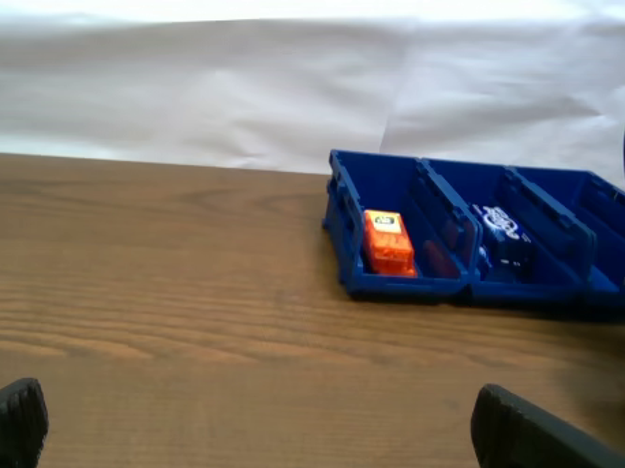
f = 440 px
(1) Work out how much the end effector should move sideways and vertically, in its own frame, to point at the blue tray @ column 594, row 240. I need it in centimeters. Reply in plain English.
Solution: In the gripper's own frame, pointing the fingers straight at the blue tray @ column 594, row 240 calls for a shift of 26.8 centimeters right and 8.3 centimeters down.
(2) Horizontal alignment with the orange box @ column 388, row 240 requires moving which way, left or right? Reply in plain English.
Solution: Relative to my fingers, the orange box @ column 388, row 240 is on my right.
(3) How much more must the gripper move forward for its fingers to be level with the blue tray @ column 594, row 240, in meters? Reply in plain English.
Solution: Measured along the approach axis, the fingertips are short of the blue tray @ column 594, row 240 by 0.274 meters.
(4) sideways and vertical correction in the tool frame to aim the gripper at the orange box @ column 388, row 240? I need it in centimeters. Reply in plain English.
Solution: To line the gripper up with the orange box @ column 388, row 240 in its own frame, it should move 10.5 centimeters right and 9.8 centimeters down.
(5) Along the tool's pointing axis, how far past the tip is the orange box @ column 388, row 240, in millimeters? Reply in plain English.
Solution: The approach-axis offset between the TCP and the orange box @ column 388, row 240 is 294 millimeters.
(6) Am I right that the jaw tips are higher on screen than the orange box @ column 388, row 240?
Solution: No.
